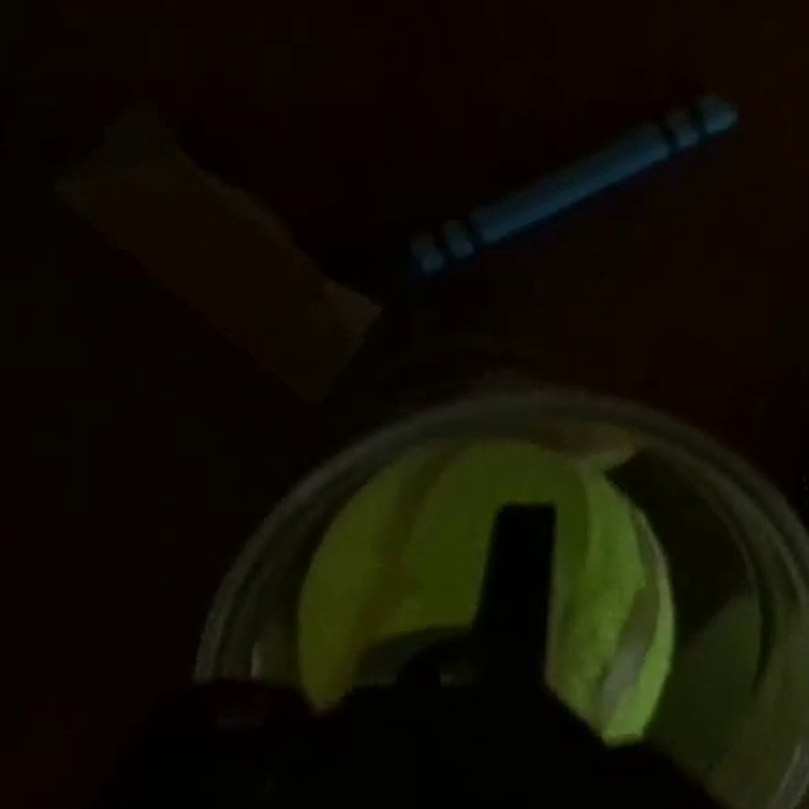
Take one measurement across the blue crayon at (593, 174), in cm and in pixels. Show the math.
True size ≈ 7.6 cm
Edge pixels: (408, 264), (733, 107)
Apparent size = √((733 − 408)² + (264 − 107)²) = 361 px
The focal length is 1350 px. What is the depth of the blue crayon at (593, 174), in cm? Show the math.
Distance from the camera = focal length × true size / apparent size = 1350 × 7.6 / 361 = 28.4 cm
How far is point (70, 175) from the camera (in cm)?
25.0
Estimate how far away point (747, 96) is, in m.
0.288
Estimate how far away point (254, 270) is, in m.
0.263
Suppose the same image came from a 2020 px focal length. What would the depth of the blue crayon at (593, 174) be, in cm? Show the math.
Distance from the camera = focal length × true size / apparent size = 2020 × 7.6 / 361 = 42.5 cm
